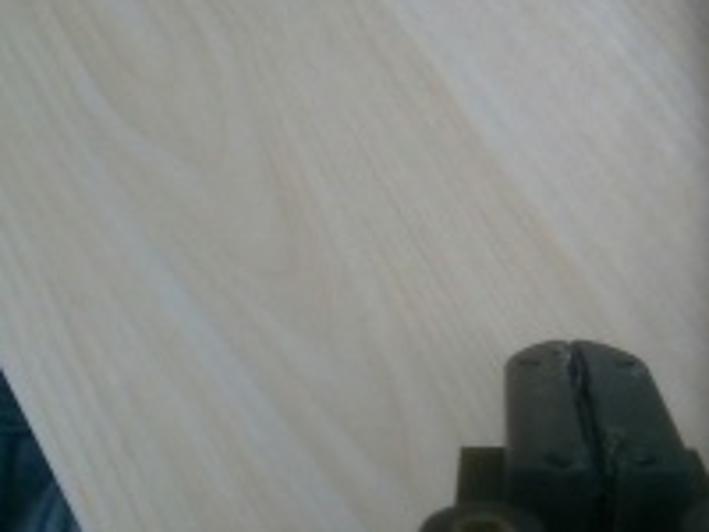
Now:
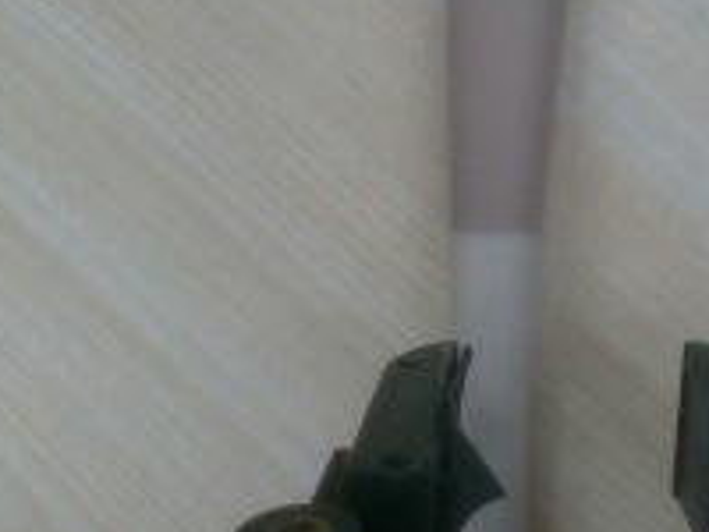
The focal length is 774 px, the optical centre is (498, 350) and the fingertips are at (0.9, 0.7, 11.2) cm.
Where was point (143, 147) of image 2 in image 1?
[605, 70]
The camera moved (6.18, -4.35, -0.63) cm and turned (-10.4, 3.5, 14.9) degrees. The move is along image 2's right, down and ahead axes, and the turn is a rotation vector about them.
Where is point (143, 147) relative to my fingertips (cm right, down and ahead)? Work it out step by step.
Match in image 1: (605, 70)
Lens distortion: small
With the camera's turn undone = (605, 70) rotated by (10.4, -3.5, -14.9) degrees = (464, -113)
Disparity in x = 464 - 143 = 321 px
Pixels from centre = 464 - 498 = -34 px
Depth = (focal length · move right - pixels from centre · move ahead) / disparity = (774 · 6.18 - (-34) · (-0.63)) / 321 = (4783.32 - 21.42) / 321 = 4761.9 / 321 = 14.8 cm
Right of the camera = (x - centre x) · depth / focal length = (143 - 498) · 14.8 / 774 = -6.8 cm
Down from the camera = (y - centre y) · depth / focal length = (147 - 350) · 14.8 / 774 = -3.9 cm
From the fingertips = (right, down, depth) - fingertips = (-6.8, -3.9, 14.8) - (0.9, 0.7, 11.2) = (-7.7, -4.6, 3.6) cm
Between the fingers? no
